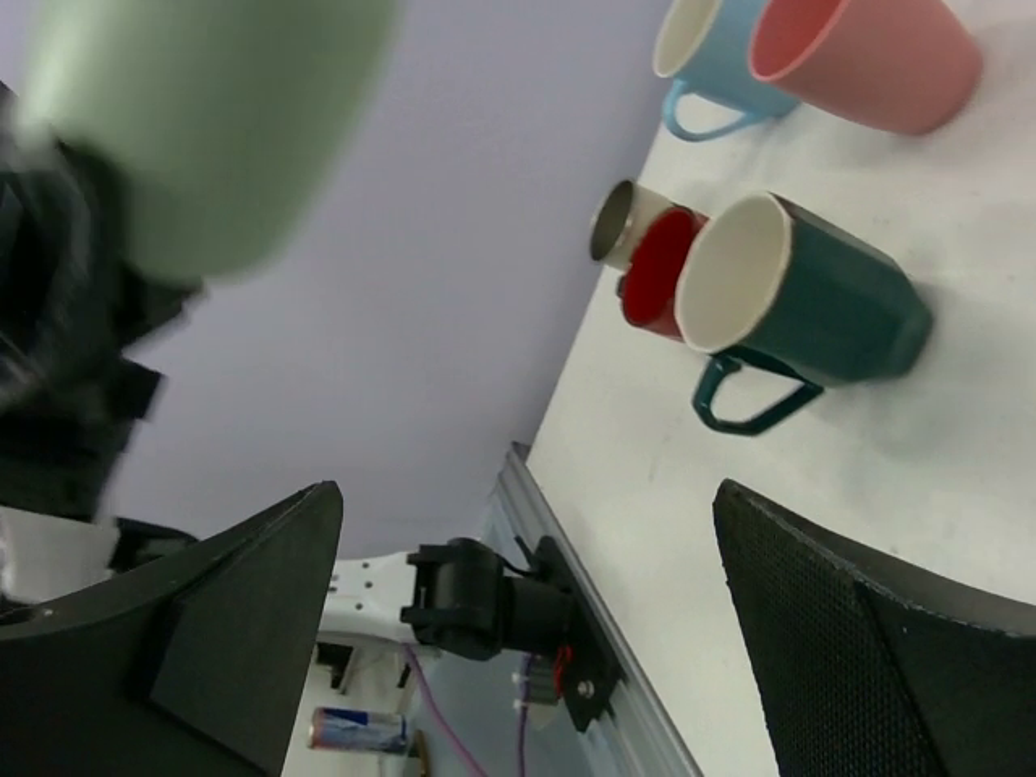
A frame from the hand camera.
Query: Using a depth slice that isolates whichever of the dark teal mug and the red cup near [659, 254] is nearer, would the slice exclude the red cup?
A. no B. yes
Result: B
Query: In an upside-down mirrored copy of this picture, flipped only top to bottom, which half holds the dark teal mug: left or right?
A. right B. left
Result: A
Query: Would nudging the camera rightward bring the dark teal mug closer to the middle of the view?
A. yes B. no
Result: A
